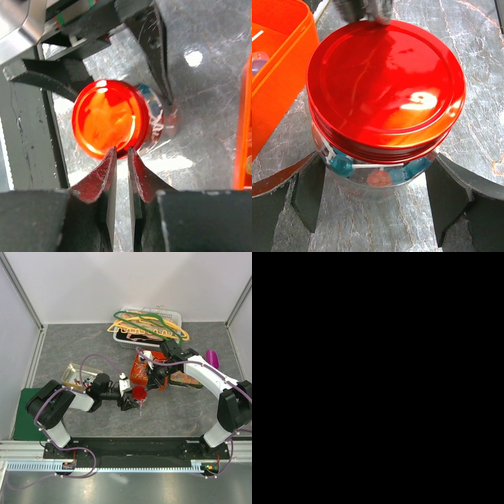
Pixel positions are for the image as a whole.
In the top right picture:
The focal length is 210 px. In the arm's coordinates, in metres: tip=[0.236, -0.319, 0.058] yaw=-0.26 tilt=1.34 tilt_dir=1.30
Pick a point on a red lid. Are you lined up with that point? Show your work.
Red lid: pixel (386, 86)
Spot straight below the gripper: (376, 152)
Gap right in the picture ~ 0.002 m
Gap up in the picture ~ -0.003 m
Picture right, in the arm's axes = (cos(yaw), sin(yaw)) = (cos(-0.26), sin(-0.26)) = (0.966, -0.257)
Picture up, in the arm's axes = (-sin(yaw), cos(yaw)) = (0.257, 0.966)
Move = gap right * picture right + gap up * picture up = 0.002 * (0.966, -0.257) + (-0.003) * (0.257, 0.966) = (0.001, -0.003) m
Target = tip + move = (0.236, -0.319) + (0.001, -0.003) = (0.237, -0.322) m
Distance to move = sqrt(0.001**2 + (-0.003)**2) = 0.003 m
Lined up (within 0.02 m)? 0.003 < 0.02, so yes
